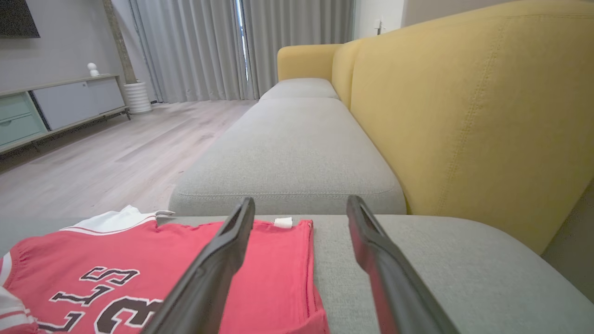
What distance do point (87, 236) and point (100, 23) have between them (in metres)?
3.482

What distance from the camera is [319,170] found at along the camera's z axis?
531 mm

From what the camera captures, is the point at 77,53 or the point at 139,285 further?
the point at 77,53

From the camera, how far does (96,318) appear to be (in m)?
0.204

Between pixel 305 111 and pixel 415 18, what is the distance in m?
0.839

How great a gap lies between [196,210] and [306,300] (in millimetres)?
365

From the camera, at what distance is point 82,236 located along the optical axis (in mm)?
315

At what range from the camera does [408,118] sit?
553mm

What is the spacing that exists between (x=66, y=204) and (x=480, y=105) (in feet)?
5.338

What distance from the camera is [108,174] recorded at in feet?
4.506

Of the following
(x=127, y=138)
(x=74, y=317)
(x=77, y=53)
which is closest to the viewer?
(x=74, y=317)

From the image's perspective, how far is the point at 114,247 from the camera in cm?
29.5

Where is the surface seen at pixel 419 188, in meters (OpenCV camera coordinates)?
(0.267, 0.007, 0.497)

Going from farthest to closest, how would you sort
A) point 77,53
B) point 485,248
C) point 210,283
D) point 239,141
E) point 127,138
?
point 77,53
point 127,138
point 239,141
point 485,248
point 210,283

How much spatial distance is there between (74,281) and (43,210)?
1276 millimetres

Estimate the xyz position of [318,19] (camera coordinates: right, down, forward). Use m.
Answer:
(0.277, -2.132, 2.904)

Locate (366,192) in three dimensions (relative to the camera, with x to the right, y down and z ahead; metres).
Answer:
(0.149, 0.015, 0.489)

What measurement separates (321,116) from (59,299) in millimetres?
880

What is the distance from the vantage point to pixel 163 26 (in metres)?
3.014

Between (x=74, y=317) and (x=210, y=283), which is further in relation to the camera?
(x=74, y=317)

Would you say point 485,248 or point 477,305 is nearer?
point 477,305

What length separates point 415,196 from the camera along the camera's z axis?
0.510 m

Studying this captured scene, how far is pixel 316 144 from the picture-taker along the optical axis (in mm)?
644
